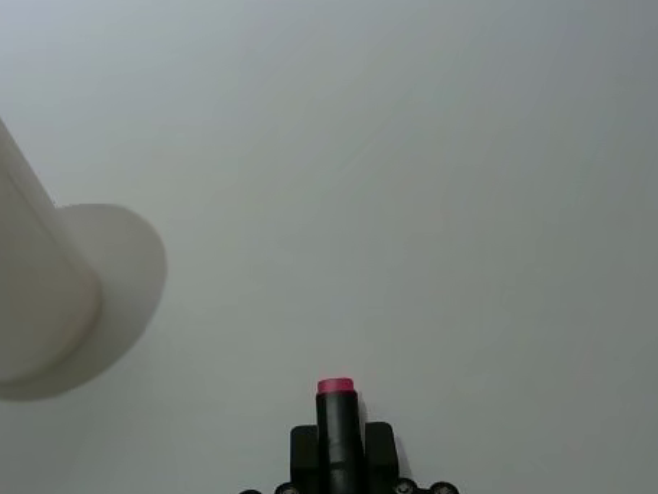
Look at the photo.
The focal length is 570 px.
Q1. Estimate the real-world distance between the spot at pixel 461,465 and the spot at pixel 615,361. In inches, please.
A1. 2.7 inches

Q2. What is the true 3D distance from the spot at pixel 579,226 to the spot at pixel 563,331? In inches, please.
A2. 1.9 inches

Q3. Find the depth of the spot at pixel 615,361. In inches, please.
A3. 7.9 inches

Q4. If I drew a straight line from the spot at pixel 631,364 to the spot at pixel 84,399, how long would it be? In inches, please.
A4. 8.1 inches

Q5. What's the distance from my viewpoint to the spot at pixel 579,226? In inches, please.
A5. 9.1 inches

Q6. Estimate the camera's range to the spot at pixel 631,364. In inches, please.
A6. 7.9 inches

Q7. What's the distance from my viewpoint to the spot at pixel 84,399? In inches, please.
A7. 8.7 inches

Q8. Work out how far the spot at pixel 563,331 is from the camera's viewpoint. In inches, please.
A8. 8.3 inches

